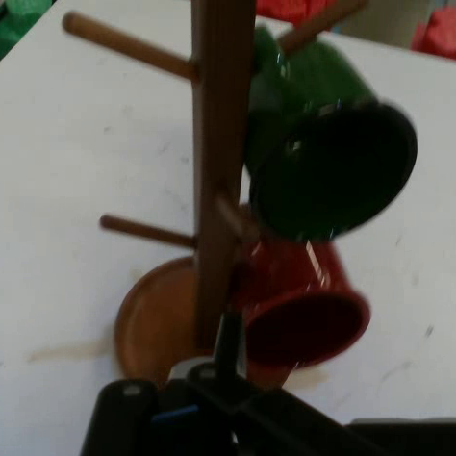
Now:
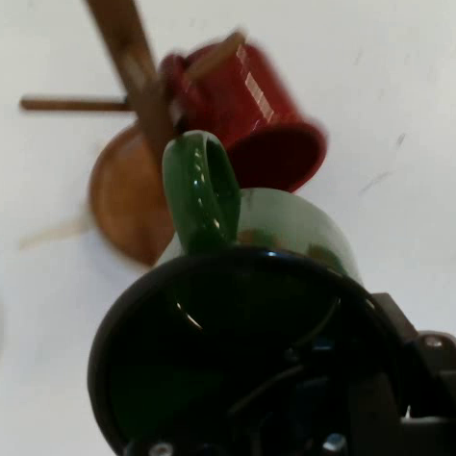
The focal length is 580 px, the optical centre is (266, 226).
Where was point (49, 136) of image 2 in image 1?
[89, 253]
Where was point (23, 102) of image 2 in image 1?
[104, 219]
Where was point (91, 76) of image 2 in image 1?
[144, 207]
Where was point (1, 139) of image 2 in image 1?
[41, 247]
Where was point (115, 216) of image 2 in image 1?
[137, 347]
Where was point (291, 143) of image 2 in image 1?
[332, 310]
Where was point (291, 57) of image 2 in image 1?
hidden
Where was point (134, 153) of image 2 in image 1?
[169, 287]
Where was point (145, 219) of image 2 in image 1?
[166, 356]
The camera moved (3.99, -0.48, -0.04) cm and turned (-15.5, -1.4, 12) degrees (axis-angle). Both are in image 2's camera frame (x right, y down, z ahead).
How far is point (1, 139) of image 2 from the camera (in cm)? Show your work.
Match in image 1: (41, 247)
Lens distortion: small
With the camera's turn undone = (41, 247) rotated by (15.5, 1.4, -12) degrees = (46, 135)
Disparity in x = 46 - 1 = 45 px
Pixels from centre = 46 - 266 = -220 px
Depth = (focal length * move right - pixels from centre * move ahead) / disparity = (580 * 3.99 - (-220) * (-0.04)) / 45 = (2314.2 - 8.8) / 45 = 2305.4 / 45 = 51.2 cm
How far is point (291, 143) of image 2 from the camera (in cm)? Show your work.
Match in image 1: (332, 310)
Lens distortion: small
With the camera's turn undone = (332, 310) rotated by (15.5, 1.4, -12) degrees = (346, 136)
Disparity in x = 346 - 291 = 55 px
Pixels from centre = 346 - 266 = 80 px
Depth = (focal length * move right - pixels from centre * move ahead) / disparity = (580 * 3.99 - 80 * (-0.04)) / 55 = (2314.2 - (-3.2)) / 55 = 2317.4 / 55 = 42.1 cm
